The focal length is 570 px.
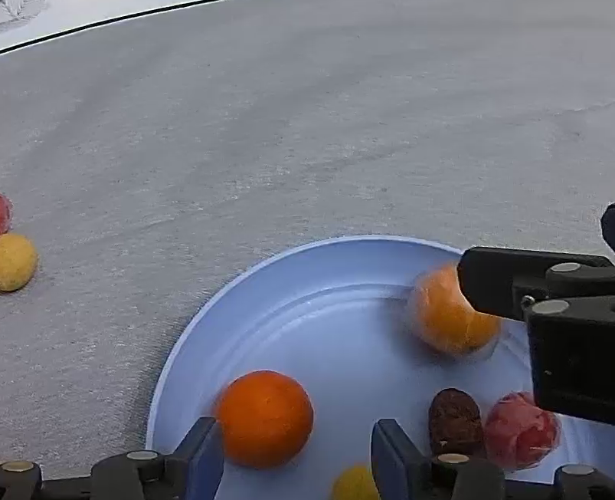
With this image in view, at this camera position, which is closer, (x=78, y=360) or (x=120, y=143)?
(x=78, y=360)

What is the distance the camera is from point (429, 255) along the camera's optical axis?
0.866 ft

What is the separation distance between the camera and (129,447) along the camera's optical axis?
21.3cm

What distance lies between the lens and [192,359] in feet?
0.716

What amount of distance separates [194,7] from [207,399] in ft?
1.056

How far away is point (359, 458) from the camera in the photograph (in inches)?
8.69

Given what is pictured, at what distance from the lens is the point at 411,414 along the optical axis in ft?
0.769

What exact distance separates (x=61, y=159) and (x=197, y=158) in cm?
7.9

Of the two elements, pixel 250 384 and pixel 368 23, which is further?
pixel 368 23

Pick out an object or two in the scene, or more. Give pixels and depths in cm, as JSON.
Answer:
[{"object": "light blue plate", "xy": [194, 348], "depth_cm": 22.0}, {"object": "wrapped orange", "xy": [443, 314], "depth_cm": 23.3}, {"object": "yellow fruit", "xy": [10, 261], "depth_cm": 24.1}]

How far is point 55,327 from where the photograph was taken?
9.55 inches

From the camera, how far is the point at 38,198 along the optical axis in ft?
0.936

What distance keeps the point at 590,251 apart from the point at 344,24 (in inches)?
9.72

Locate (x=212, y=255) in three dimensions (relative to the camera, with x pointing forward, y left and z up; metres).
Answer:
(0.278, 0.047, -0.003)

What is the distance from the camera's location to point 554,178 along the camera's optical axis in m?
0.344

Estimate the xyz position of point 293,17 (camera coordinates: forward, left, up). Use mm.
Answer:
(417, 10, 181)

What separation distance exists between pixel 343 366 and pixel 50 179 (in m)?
0.189
